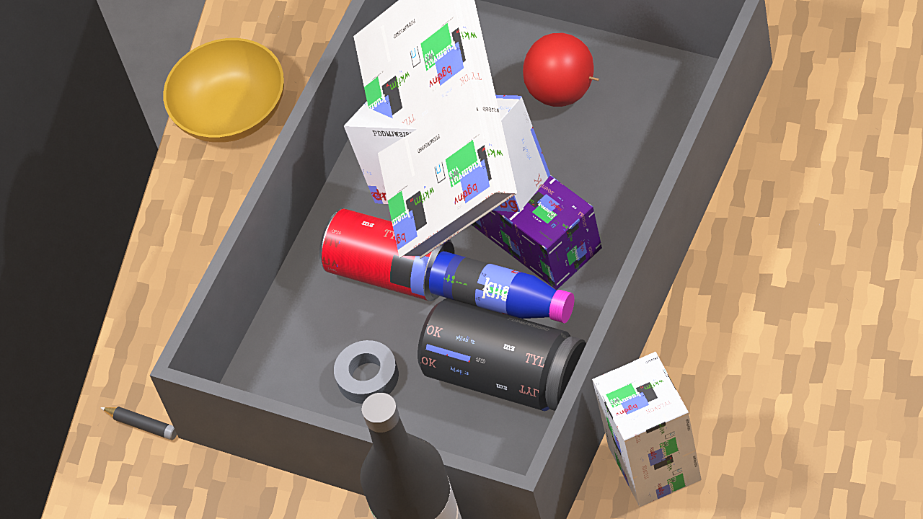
Next, the distance between the bowl at <224, 89> and the book at <448, 113>. (Unit: metres) No need to be exact.
0.4 meters

How far into the scene is the bowl at <224, 89>, counting from the camera, in metres? No need to be exact.
3.3 meters

Report the depth value at the point at <535, 68>. (Unit: metres) No need to be exact.
3.1 meters

Find the depth of the point at <89, 489>. (Unit: metres) No need to be exact.
3.0 meters

depth from camera for the bottle at <497, 288>
(Unit: metres) No need to be exact.
3.0 meters

what is distance of the jar at <497, 354> to the camera
(Unit: metres) No need to be exact.
3.0 meters

